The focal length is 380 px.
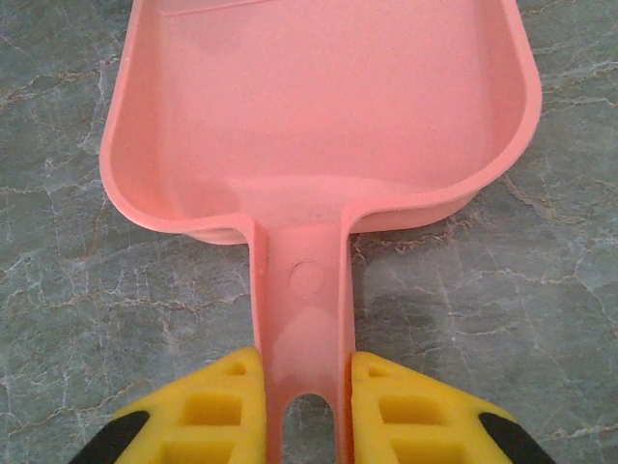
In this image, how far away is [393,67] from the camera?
14.4 cm

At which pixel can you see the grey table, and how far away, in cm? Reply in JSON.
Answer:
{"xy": [68, 290], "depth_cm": 14.9}

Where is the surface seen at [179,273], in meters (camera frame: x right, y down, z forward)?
(-0.050, 0.017, 0.142)

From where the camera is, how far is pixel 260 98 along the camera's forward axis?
0.152 m

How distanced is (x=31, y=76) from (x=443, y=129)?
196 mm

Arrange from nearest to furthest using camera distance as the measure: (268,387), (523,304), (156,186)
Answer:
(268,387)
(523,304)
(156,186)

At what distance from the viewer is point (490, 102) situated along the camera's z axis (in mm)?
130

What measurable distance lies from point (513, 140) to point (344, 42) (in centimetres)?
8.5

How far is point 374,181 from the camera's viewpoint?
0.444 feet

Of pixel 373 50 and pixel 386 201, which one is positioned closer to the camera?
pixel 386 201

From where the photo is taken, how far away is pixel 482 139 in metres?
0.130

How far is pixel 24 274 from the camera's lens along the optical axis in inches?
6.10

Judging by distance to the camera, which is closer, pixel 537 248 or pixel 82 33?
pixel 537 248

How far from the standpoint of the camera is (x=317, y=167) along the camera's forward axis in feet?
0.462

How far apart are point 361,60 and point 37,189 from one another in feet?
0.493

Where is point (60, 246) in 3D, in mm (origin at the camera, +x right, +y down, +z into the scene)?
(-105, 8, 155)

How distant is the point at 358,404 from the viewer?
6.6 centimetres

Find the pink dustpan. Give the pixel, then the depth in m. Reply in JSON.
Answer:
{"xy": [328, 116], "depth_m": 0.144}

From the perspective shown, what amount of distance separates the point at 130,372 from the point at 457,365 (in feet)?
0.370
